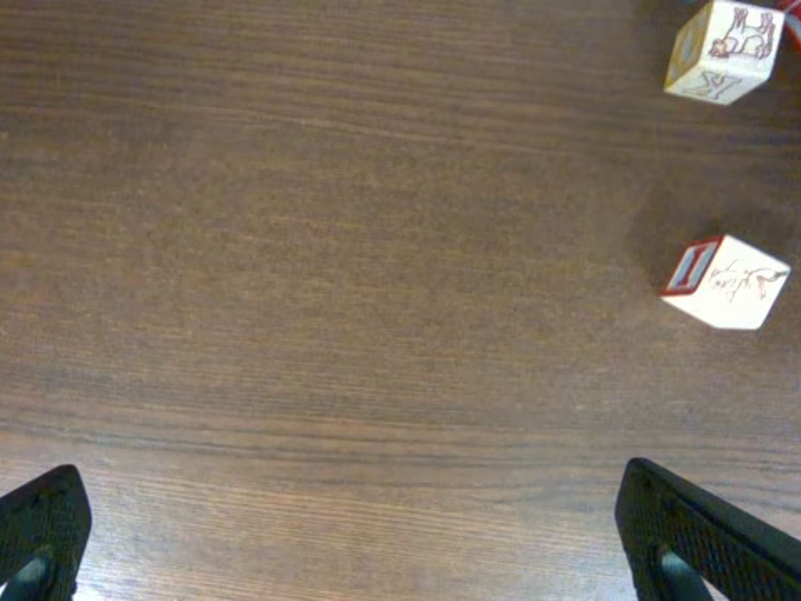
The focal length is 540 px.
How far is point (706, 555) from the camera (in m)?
0.072
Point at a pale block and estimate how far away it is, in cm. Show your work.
Pixel: (728, 277)
Opposite edges: (705, 321), (746, 244)
Apparent size = √((746 − 705)² + (321 − 244)²) = 87 px
Real size ≈ 3.6 cm
Depth = focal length × real size ÷ apparent size = 540 × 3.6 ÷ 87 = 22.3 cm
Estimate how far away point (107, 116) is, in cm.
27.4
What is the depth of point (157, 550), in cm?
26.2
